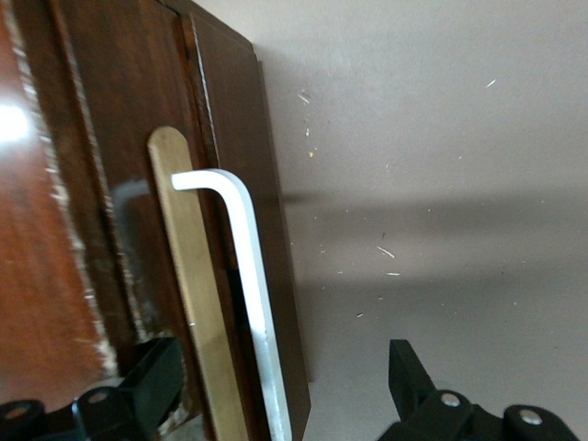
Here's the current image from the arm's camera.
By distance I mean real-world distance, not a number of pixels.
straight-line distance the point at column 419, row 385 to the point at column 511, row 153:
221 mm.
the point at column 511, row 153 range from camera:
265 mm.
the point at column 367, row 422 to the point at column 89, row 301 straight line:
321 mm.
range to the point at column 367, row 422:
352 mm.
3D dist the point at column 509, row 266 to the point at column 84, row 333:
295 mm.
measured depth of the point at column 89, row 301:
119 mm.
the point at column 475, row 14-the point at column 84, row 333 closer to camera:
The point at column 84, row 333.
